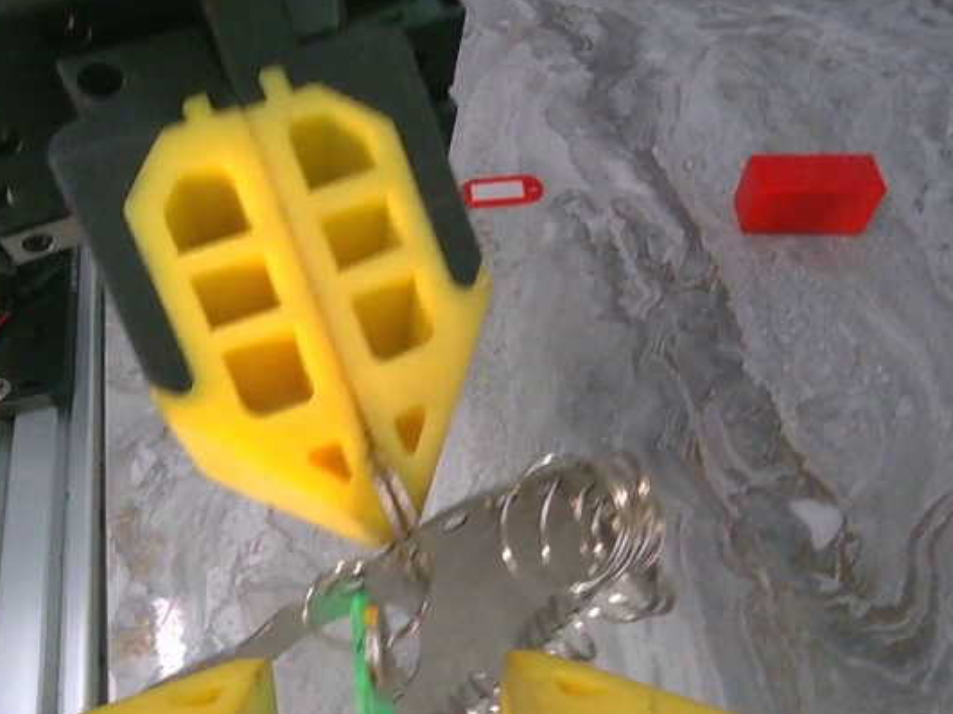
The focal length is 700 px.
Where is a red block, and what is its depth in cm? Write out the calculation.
Location: (792, 194)
Endpoints: (810, 155), (810, 234)
Size in the image = 234 - 155 = 79 px
Real size ≈ 4.0 cm
Distance from the camera = focal length · real size / size in the image = 700 · 4.0 / 79 = 35.4 cm
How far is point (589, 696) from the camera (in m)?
0.08
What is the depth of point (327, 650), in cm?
27.2
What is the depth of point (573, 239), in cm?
38.6
